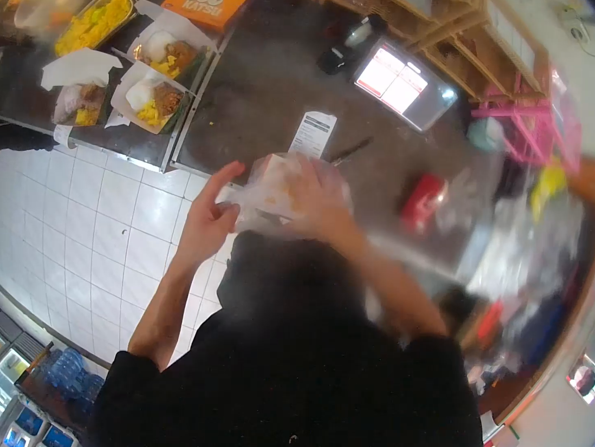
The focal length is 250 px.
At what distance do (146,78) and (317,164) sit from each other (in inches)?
18.22

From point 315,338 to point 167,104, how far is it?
590 millimetres

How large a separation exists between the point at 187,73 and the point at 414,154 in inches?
25.56

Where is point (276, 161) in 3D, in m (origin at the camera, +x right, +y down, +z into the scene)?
(-0.042, -0.123, 0.491)

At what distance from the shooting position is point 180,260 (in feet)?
1.066

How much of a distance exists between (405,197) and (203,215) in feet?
1.943

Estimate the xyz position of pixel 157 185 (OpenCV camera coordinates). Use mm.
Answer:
(-833, -233, 1330)

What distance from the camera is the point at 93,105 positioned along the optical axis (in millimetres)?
435

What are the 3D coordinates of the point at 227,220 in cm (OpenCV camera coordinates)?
(-10.3, -0.4, 36.1)

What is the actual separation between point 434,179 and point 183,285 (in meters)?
0.719

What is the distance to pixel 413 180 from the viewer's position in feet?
2.254

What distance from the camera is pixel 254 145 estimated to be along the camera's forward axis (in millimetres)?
594

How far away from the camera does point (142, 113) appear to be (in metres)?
0.494

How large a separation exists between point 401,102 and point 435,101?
0.096m

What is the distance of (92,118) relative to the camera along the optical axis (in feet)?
1.479

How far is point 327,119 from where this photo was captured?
1.923 ft

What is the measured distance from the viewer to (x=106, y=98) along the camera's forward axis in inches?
17.20

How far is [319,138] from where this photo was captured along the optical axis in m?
0.601
